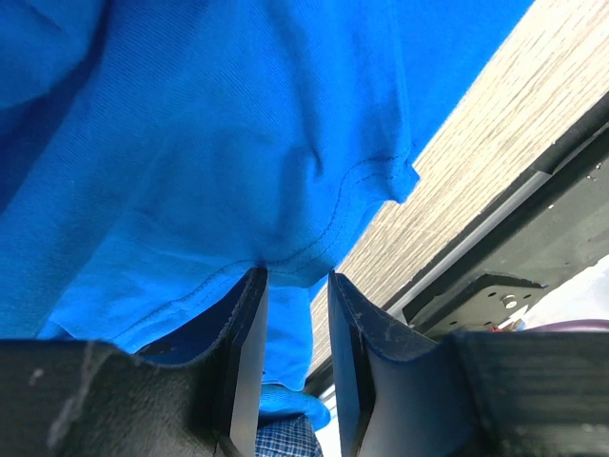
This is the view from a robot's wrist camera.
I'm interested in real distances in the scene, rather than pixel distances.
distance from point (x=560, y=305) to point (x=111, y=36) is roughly 37.8 cm
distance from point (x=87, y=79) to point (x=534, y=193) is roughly 22.1 cm
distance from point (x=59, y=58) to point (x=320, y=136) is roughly 6.7 cm
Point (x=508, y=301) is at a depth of 28.1 cm.
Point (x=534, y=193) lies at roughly 21.1 cm from the camera.
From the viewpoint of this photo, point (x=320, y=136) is 11.4 cm away.
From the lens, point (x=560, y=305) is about 32.4 cm away.
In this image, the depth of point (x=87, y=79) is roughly 7.6 cm.
